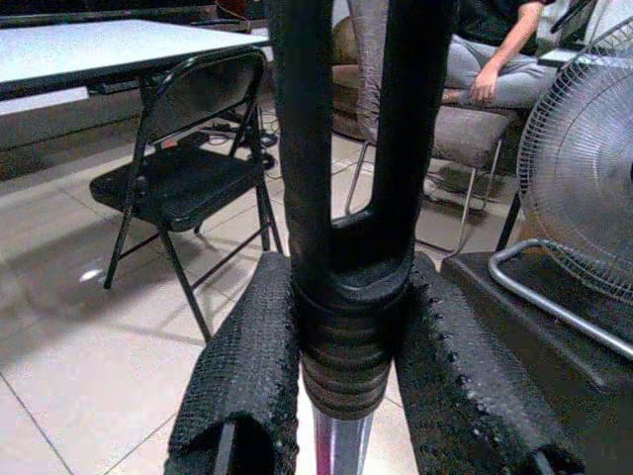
Depth check: is the point at (568, 38) in front of the point at (567, 267) from the camera's point of view?
no
For this image, determine the depth of the point at (194, 332). No need to be exact.
1.07 meters
How far into the scene is the point at (533, 242), counting from the camera? No need to be exact.
0.91 meters
Tell me how far into the scene the point at (104, 434) sits, measured from the camera. No need to be exact.
0.86 meters
Using depth, how far is the point at (567, 267) from the point at (568, 38)? No need to be exact.
0.65 meters
How do the point at (594, 169) and the point at (282, 327) compare, which is closer to the camera?
the point at (282, 327)
What's the spatial distance between the point at (104, 434) and the point at (533, 242)? No need to be exact.
1.04 meters
